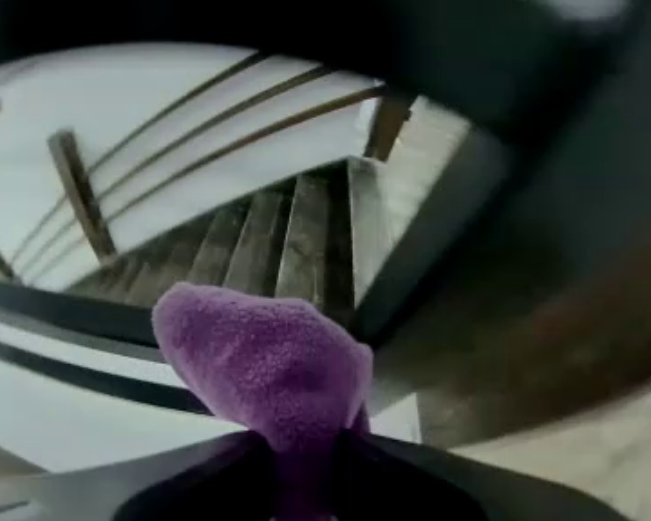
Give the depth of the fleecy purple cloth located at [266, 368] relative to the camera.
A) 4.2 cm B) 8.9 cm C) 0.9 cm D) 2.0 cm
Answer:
B) 8.9 cm
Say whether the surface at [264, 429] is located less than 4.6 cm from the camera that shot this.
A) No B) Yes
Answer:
A) No
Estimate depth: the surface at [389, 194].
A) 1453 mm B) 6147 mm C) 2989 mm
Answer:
A) 1453 mm
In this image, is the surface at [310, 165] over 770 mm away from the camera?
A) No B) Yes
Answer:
B) Yes
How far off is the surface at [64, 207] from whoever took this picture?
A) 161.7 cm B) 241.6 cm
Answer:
A) 161.7 cm
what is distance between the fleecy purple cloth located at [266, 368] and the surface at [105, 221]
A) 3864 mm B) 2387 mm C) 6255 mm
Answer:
B) 2387 mm
